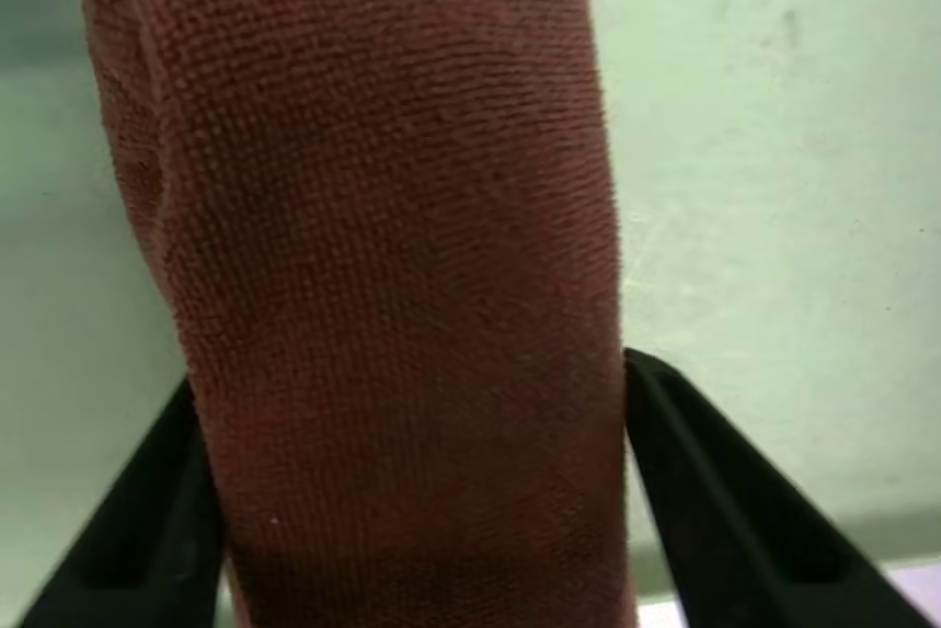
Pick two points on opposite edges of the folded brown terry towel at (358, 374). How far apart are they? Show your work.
Real size: about 6.1 cm
Edge pixels: (195, 395), (620, 342)
Apparent size = sqrt((620 - 195)^2 + (395 - 342)^2) = 428 px
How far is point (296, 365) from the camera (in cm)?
9.0
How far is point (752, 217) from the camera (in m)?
0.15
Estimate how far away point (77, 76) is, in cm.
13.2
